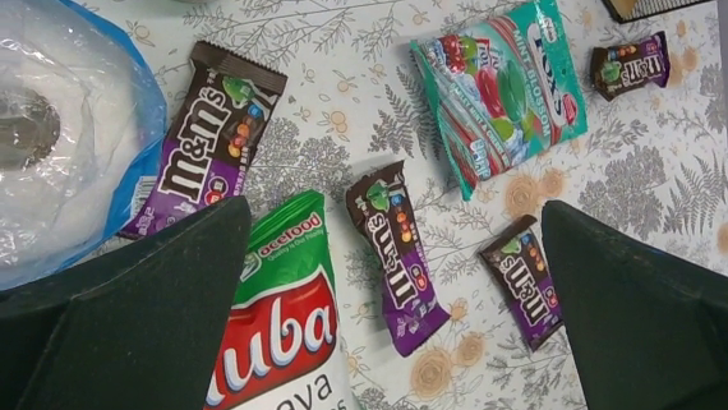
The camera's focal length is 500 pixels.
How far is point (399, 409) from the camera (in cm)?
39.6
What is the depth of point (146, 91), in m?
0.191
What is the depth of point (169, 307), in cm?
9.9
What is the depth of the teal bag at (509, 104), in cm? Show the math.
Physical size ≈ 12.2 cm
Edge pixels: (481, 21), (527, 157)
Size in pixels = √((527 - 481)² + (157 - 21)²) = 144 px
Distance from the camera = focal length × physical size / size in pixels = 500 × 12.2 / 144 = 42.4 cm
